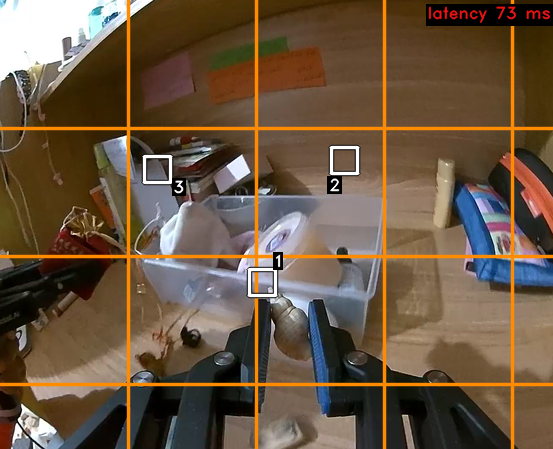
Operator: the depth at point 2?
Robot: 40.3 cm
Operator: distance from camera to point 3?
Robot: 38.4 cm
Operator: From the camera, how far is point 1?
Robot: 20.8 cm
